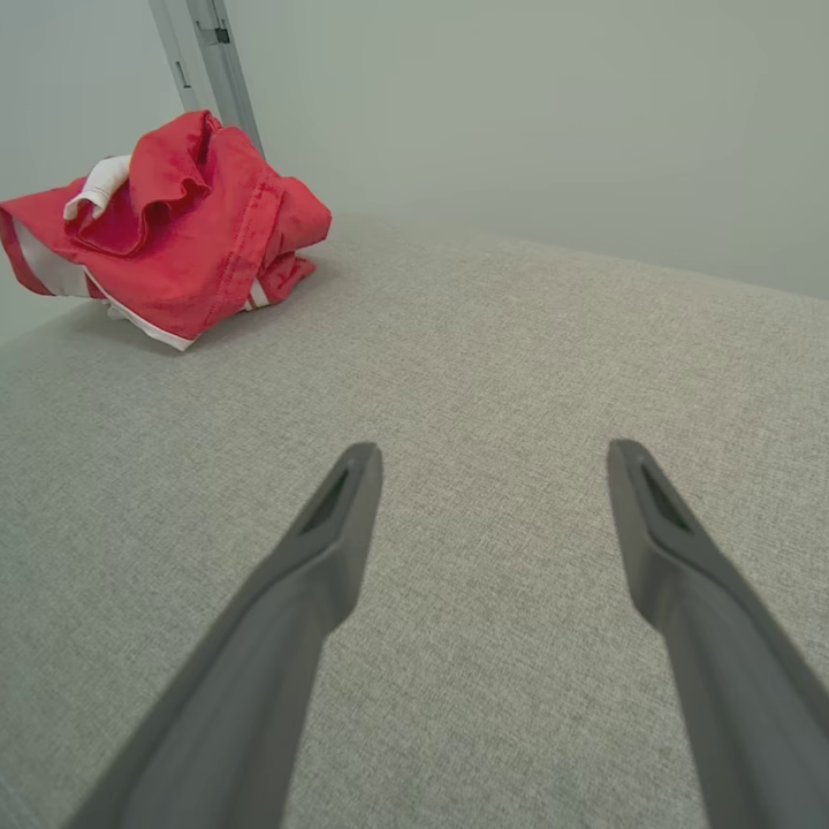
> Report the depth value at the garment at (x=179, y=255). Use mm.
Depth: 366 millimeters.
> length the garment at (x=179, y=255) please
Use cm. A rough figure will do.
20 centimeters.
